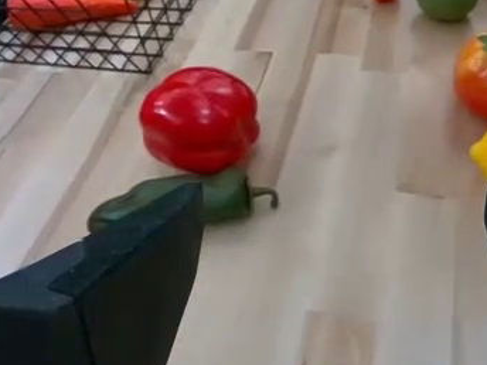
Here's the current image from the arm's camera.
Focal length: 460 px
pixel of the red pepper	(200, 118)
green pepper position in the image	(225, 197)
